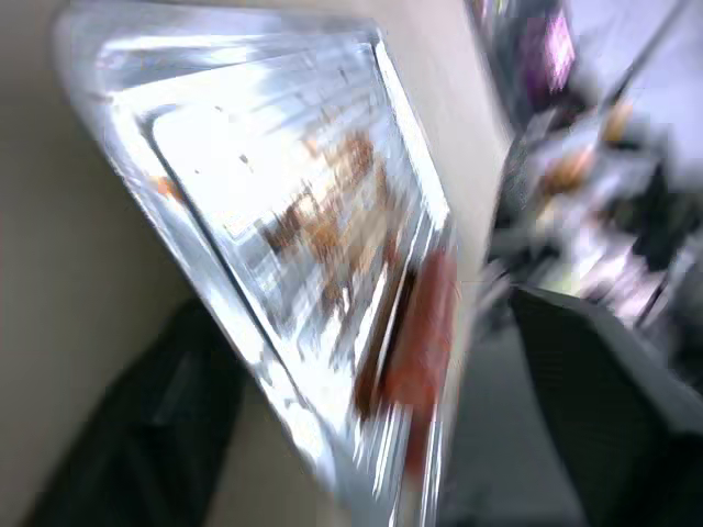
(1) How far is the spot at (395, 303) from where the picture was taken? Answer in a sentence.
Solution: The camera is 6.0 inches from the spot at (395, 303).
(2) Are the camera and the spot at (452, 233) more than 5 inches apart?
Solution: yes
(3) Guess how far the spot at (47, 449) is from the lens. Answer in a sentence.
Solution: That's 2.6 inches.
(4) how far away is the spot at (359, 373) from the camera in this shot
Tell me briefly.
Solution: 4.7 inches or so.
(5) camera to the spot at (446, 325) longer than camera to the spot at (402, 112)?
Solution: no
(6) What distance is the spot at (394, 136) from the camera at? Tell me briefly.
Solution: About 7.7 inches from the camera.
